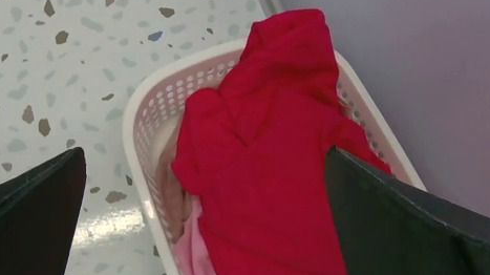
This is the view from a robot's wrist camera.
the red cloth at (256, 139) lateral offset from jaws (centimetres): 5 right
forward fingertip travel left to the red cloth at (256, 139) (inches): 6
